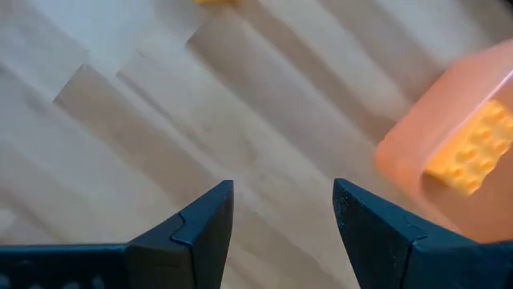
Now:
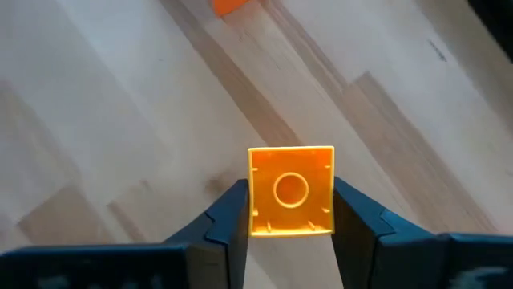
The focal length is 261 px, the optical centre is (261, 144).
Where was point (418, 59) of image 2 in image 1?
out of view
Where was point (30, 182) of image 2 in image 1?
[51, 71]
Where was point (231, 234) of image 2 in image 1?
on the gripper
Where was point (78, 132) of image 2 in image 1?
[76, 23]
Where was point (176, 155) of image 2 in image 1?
[158, 27]
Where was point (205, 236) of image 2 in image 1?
on the gripper
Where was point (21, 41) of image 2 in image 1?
out of view
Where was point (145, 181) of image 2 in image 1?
[139, 53]
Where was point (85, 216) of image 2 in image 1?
[101, 89]
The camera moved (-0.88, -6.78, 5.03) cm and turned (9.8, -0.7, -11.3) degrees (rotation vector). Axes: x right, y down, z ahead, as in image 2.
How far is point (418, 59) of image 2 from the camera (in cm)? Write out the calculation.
Match in image 1: out of view, so can't triangulate
Depth ≈ 14.9 cm
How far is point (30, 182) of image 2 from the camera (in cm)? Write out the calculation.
Match in image 1: (51, 71)
Lens distortion: small
Without the rotation = (51, 71) rotated by (-9.8, 0.7, 11.3) degrees = (78, 81)
Shift in y = 81 − 182 = -101 px
Pixels from centre = 81 − 144 = -63 px
Depth = (focal length × move down − pixels from centre × move ahead) ÷ shift = (261 × (-6.78) − (-63) × 5.03) ÷ (-101) = (-1769.58 − (-316.89)) ÷ (-101) = -1452.69 ÷ (-101) = 14.4 cm
